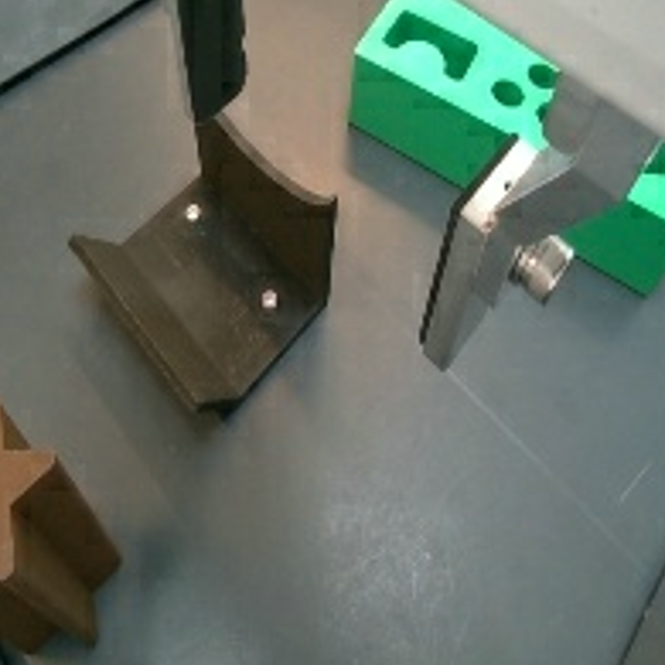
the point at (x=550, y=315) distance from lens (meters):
0.35
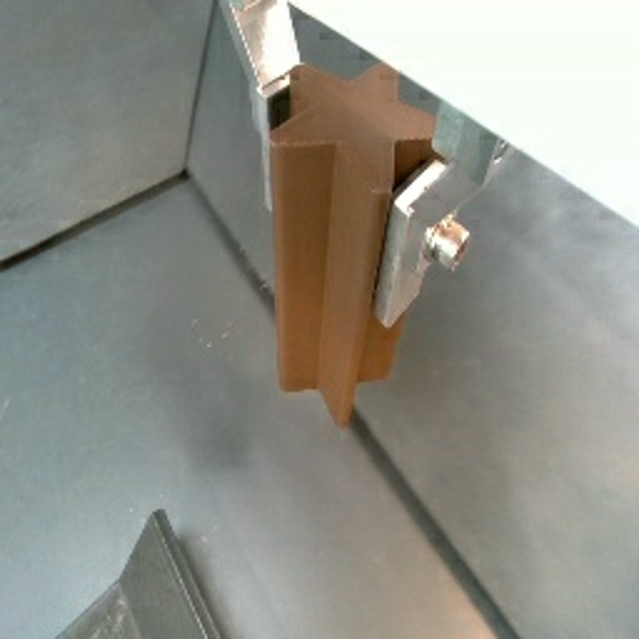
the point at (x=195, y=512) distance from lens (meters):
0.23
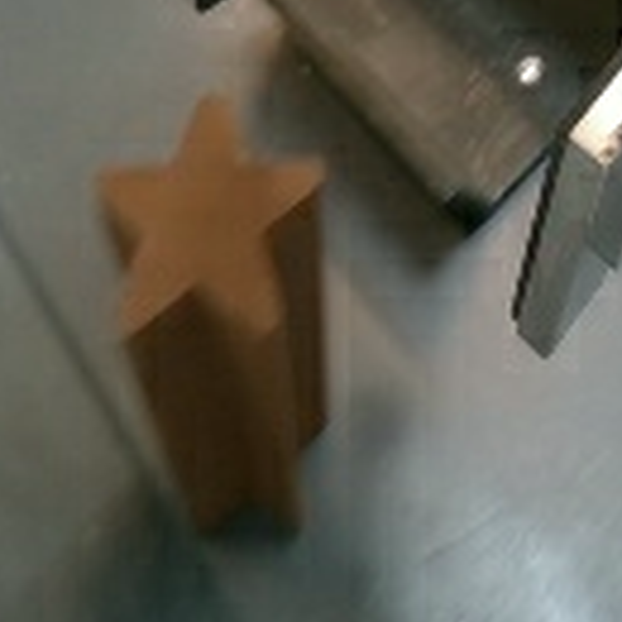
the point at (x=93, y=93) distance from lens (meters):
0.32
